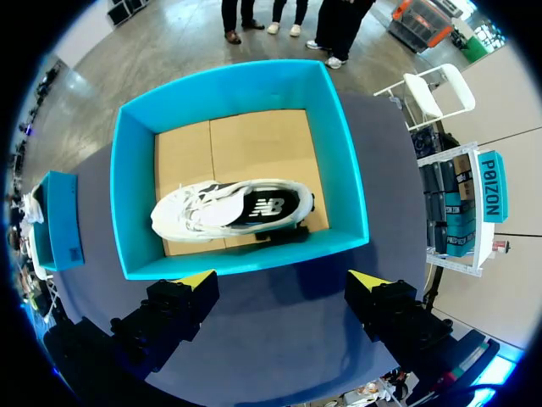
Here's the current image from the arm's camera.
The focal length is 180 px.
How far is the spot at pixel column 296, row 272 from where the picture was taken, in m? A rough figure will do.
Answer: 0.35
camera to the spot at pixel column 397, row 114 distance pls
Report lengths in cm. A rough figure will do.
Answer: 39
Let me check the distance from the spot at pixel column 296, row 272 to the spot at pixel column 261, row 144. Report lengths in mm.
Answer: 271
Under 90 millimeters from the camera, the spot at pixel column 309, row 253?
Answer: no
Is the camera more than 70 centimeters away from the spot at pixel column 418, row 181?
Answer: no
